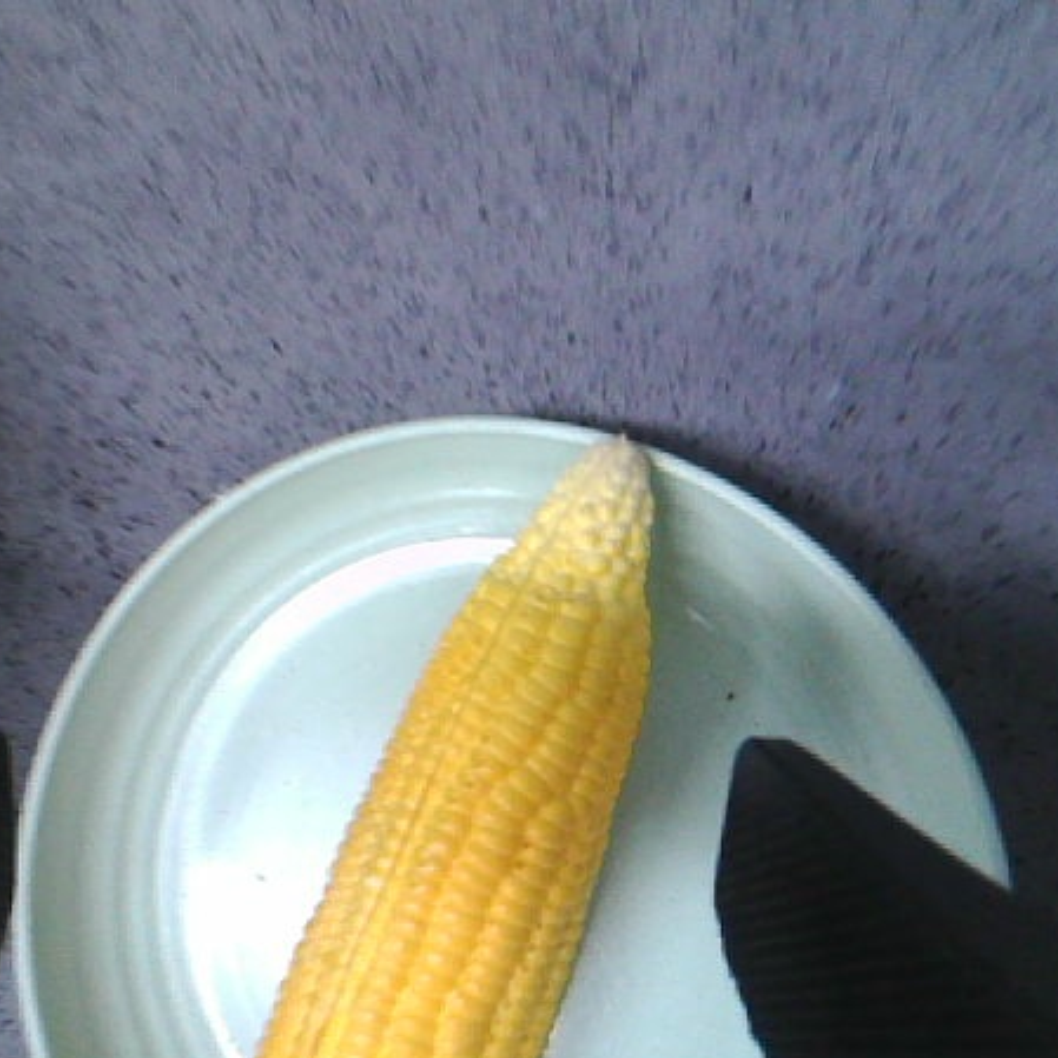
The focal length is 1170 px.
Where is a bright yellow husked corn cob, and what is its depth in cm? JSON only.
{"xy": [420, 990], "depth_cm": 21.1}
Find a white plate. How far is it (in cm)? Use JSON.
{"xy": [227, 708], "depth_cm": 27.0}
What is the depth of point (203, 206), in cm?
30.6
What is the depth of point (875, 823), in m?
0.100
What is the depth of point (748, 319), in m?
0.263
